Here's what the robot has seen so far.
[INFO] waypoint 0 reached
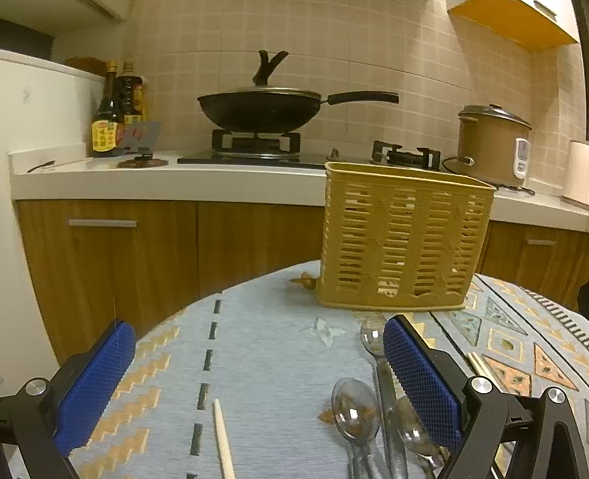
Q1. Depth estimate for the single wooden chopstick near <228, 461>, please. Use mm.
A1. About 149 millimetres

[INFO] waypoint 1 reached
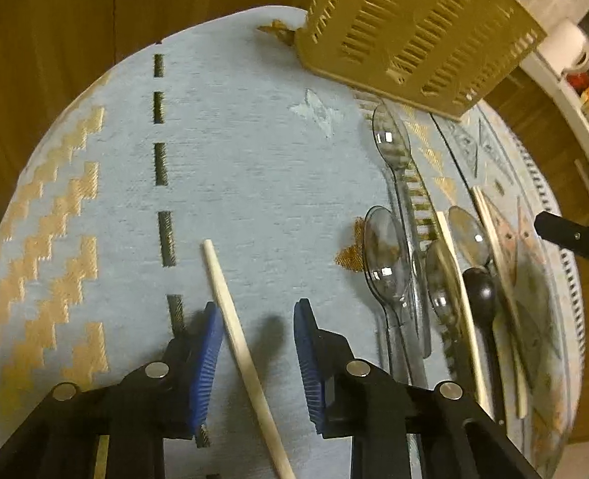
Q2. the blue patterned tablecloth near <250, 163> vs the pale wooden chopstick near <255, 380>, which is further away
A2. The blue patterned tablecloth

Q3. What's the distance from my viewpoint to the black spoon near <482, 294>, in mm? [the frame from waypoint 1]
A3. About 179 millimetres

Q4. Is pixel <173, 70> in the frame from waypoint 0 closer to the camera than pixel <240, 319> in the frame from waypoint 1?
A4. No

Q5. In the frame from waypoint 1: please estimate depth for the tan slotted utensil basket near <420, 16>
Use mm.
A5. About 160 millimetres

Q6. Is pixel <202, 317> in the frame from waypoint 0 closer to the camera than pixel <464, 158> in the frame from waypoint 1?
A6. No

